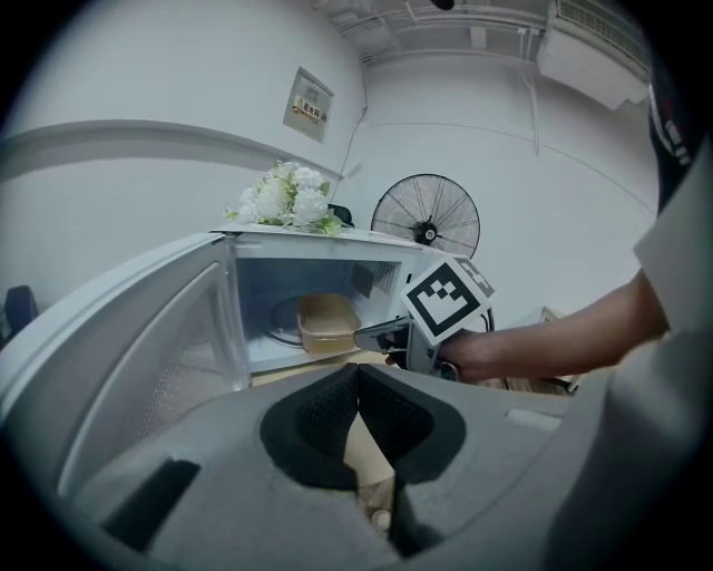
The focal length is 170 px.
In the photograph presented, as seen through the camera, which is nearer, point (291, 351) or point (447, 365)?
point (447, 365)

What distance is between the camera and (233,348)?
0.19 meters

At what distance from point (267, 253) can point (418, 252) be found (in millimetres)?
276

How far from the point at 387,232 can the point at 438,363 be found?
1065 millimetres

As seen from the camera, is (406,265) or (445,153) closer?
(406,265)

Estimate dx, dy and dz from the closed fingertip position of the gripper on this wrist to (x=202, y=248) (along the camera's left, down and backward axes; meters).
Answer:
(0.129, -0.081, 0.007)

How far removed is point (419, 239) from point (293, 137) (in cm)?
120.8

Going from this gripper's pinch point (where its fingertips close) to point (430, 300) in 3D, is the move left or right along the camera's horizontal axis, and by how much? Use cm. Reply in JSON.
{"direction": "right", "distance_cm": 6.3}

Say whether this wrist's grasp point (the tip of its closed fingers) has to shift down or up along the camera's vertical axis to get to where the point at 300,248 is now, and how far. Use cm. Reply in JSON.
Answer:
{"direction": "up", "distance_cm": 10.0}

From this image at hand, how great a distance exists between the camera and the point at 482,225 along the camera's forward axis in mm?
1239

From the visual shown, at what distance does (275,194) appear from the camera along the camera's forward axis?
0.21 metres

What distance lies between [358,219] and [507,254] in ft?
4.96

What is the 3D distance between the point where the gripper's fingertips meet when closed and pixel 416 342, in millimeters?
74

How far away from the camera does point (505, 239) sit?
1.17 m

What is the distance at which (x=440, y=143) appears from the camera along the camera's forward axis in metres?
1.20

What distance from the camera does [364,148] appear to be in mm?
1521

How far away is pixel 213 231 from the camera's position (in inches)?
5.93

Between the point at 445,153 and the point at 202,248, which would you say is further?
the point at 445,153

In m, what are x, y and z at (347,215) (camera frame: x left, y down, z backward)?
(0.101, -0.702, -1.672)

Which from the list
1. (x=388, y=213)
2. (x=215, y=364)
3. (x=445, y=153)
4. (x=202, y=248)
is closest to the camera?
(x=202, y=248)

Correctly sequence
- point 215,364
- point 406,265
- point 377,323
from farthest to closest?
point 377,323 → point 406,265 → point 215,364

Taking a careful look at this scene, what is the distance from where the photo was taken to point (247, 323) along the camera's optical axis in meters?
0.33

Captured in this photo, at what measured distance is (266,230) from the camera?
190 millimetres

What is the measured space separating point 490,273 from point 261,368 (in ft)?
5.74

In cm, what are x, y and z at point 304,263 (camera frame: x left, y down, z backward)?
(15.5, -5.9, -48.7)

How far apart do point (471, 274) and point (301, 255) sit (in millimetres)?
202

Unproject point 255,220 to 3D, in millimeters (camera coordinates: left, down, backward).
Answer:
(155, -97, -227)
